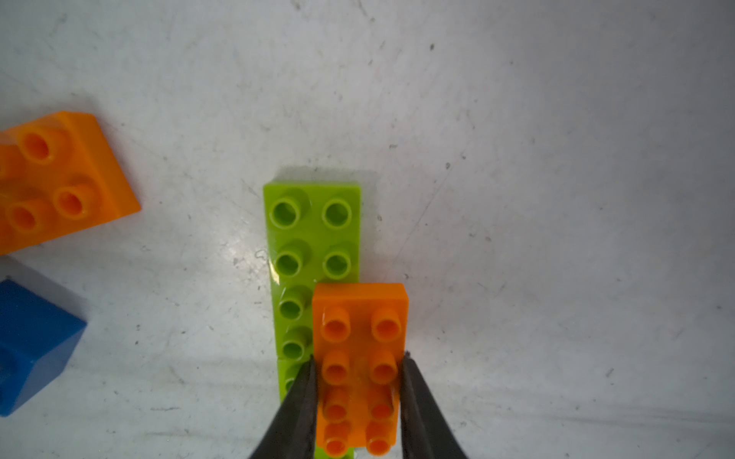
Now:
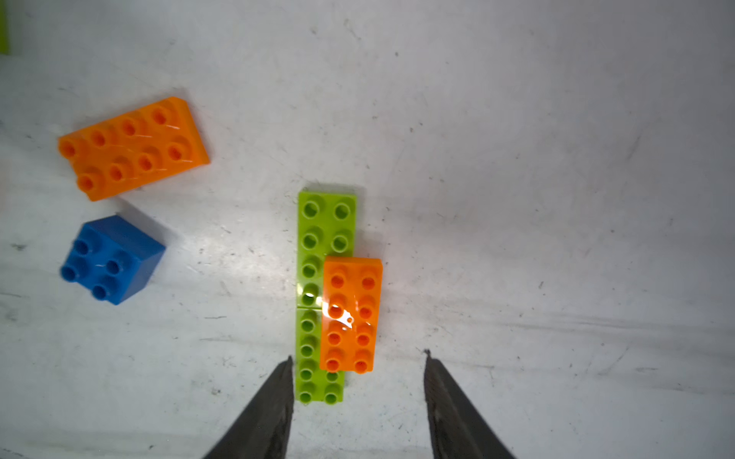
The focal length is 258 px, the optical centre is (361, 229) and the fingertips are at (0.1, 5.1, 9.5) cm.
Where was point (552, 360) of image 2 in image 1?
[610, 457]
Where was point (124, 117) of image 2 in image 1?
out of view
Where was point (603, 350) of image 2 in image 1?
[678, 446]
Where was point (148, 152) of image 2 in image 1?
[27, 201]
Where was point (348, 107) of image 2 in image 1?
[353, 130]
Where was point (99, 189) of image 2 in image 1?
out of view
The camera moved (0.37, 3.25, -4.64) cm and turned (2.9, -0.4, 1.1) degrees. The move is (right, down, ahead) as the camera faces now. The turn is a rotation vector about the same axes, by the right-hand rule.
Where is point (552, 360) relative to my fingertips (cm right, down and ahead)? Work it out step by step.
In image 1: (610, 457)
Lens distortion: small
Without the rotation = (610, 457) rotated by (-2.9, 0.4, -1.1) degrees = (630, 478)
Parallax in y = 478 - 360 = 118 px
Pixels from centre = 478 - 229 = 249 px
Depth = (focal length × move down - pixels from centre × move ahead) / parallax = (258 × 3.25 - 249 × (-4.64)) / 118 = (838.5 - (-1155.36)) / 118 = 1993.86 / 118 = 16.9 cm
Right of the camera ≈ 12.6 cm
Down from the camera ≈ 8.0 cm
From the fingertips = (right, down, depth) - fingertips = (12.6, 8.0, 16.9) - (0.1, 5.1, 9.5) = (12.5, 2.9, 7.4) cm
Between the fingers? no
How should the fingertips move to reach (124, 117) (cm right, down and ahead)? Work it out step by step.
In image 1: out of view, so can't triangulate
Estimated depth ≈ 11.9 cm
Right of the camera ≈ -10.9 cm
Down from the camera ≈ -4.9 cm
From the fingertips = (right, down, depth) - fingertips = (-10.9, -4.9, 11.9) - (0.1, 5.1, 9.5) = (-11.0, -10.0, 2.4) cm
Between the fingers? no
